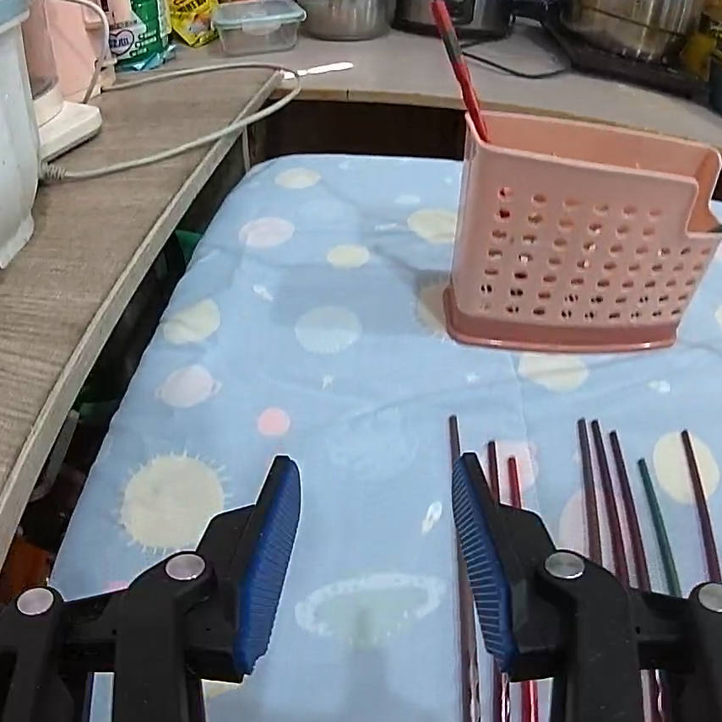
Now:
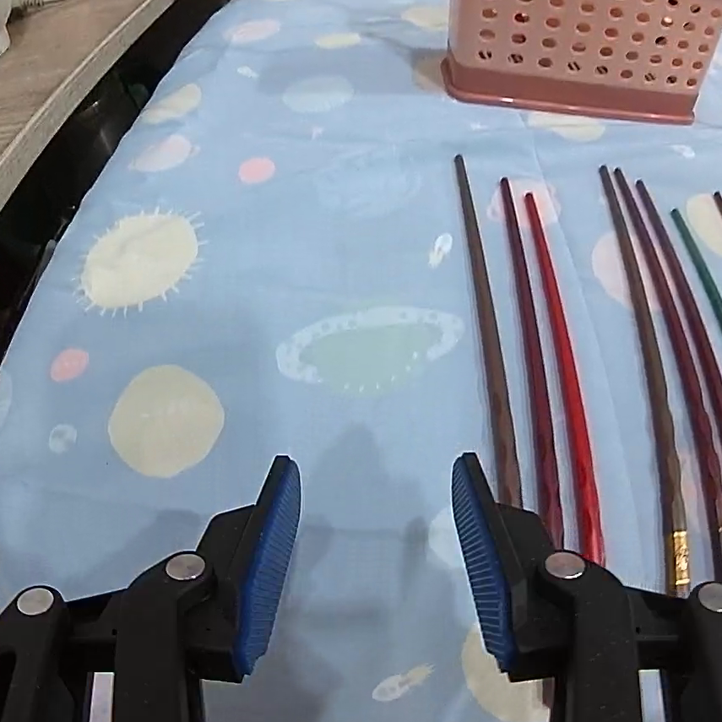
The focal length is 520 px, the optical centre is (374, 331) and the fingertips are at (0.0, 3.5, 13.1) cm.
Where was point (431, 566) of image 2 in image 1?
out of view
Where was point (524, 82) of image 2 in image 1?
[519, 328]
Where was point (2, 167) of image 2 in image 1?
[47, 420]
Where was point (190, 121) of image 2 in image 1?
[211, 348]
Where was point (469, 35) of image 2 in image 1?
[472, 288]
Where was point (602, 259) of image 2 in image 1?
[569, 518]
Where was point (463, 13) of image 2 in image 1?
[466, 269]
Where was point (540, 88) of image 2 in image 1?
[533, 332]
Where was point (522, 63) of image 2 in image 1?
[518, 313]
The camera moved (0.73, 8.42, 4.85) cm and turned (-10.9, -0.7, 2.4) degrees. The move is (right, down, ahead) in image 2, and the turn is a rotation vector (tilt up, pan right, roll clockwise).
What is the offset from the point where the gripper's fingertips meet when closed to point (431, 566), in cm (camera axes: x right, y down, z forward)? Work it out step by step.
Same point in image 1: out of view, so can't triangulate
Estimated depth ≈ 15.9 cm
Right of the camera ≈ 1.9 cm
Down from the camera ≈ 7.8 cm
From the fingertips = (right, down, depth) - fingertips = (1.9, 7.8, 15.9) - (0.0, 3.5, 13.1) = (1.9, 4.3, 2.8) cm
Between the fingers? no
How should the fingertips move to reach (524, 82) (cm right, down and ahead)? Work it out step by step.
Same point in image 1: (519, 328)
Lens distortion: too large to triangulate
Estimated depth ≈ 28.9 cm
Right of the camera ≈ 9.4 cm
Down from the camera ≈ -15.6 cm
From the fingertips = (right, down, depth) - fingertips = (9.4, -15.6, 28.9) - (0.0, 3.5, 13.1) = (9.4, -19.1, 15.8) cm
Between the fingers? no
